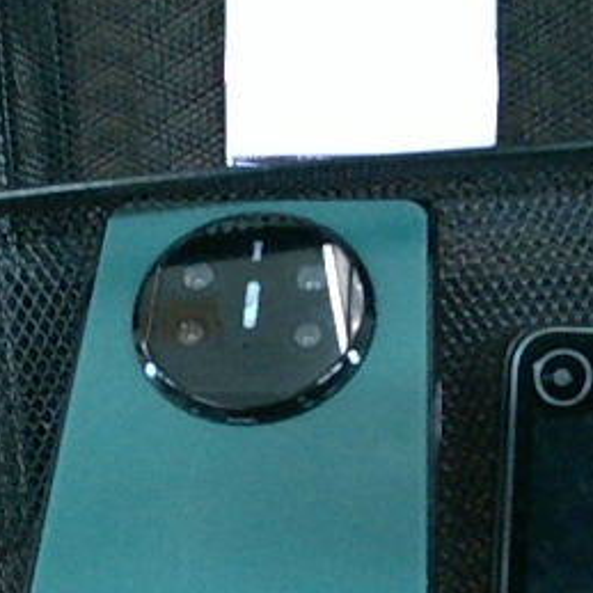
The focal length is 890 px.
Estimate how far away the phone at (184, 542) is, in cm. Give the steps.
Real size ~ 6.4 cm
Opposite edges: (41, 541), (426, 546)
Size in the image = sqrt((426 - 41)**2 + (546 - 541)**2) = 385 px
Distance = focal length * real size / size in the image = 890 * 6.4 / 385 = 14.8 cm
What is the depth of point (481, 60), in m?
0.236
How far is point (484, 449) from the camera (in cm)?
20.9
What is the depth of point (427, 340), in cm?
15.6
